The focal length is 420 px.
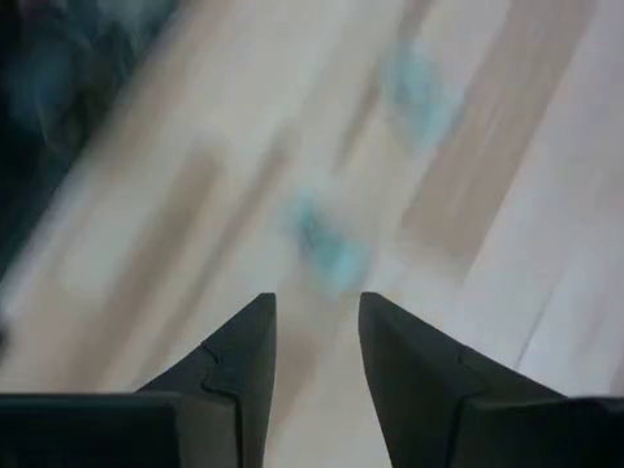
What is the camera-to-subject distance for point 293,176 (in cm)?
26.0

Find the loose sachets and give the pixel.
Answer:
(329, 254)

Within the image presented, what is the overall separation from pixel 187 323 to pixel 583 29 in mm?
309

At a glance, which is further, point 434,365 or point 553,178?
point 553,178

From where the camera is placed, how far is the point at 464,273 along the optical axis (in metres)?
0.25

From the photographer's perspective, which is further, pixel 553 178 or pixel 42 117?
pixel 553 178

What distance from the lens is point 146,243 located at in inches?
9.82

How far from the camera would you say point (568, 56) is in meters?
0.28

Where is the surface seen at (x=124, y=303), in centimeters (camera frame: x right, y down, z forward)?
(-11.2, 4.1, 24.2)

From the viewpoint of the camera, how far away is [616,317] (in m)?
0.24

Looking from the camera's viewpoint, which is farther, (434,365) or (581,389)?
(581,389)

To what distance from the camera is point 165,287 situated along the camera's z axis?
0.802 ft

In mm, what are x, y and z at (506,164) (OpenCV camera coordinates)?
(116, -42, 263)

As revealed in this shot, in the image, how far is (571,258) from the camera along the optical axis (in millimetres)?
252

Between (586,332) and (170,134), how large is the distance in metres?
0.27

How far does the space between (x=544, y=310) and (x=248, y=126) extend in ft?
0.67

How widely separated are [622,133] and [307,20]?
207 mm

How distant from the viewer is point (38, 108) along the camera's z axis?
0.21 m
